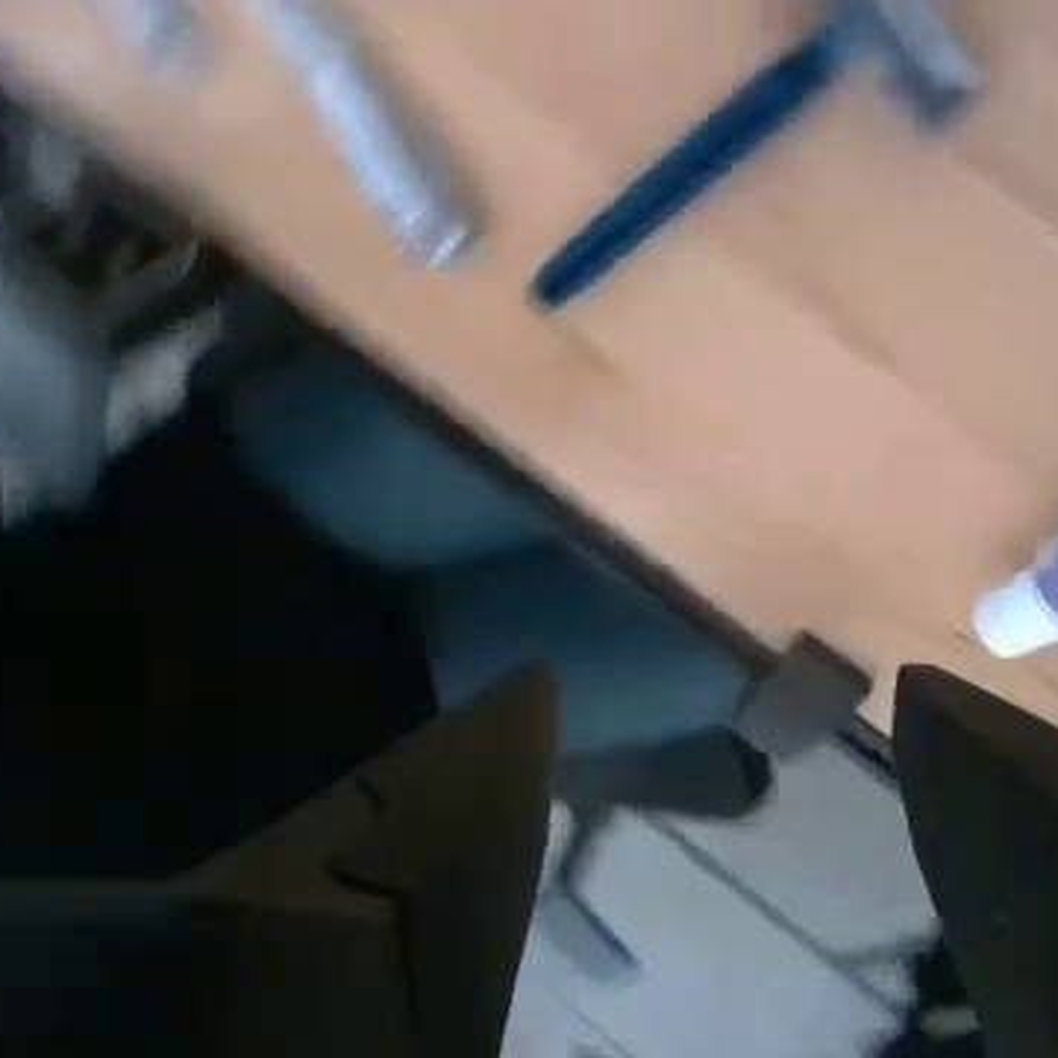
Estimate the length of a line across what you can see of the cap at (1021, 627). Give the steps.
Real span ≈ 1.6 cm
Endpoints: (996, 589), (1037, 650)
Span in the image = sqrt((1037 - 996)^2 + (650 - 589)^2) = 73 px
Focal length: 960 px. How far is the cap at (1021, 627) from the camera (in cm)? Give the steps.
Depth = focal length * real span / span in the image = 960 * 1.6 / 73 = 21.0 cm
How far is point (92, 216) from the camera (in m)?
0.282
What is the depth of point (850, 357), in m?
0.207
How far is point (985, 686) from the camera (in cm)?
25.1
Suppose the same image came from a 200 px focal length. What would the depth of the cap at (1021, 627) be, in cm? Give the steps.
Depth = focal length * real span / span in the image = 200 * 1.6 / 73 = 4.4 cm
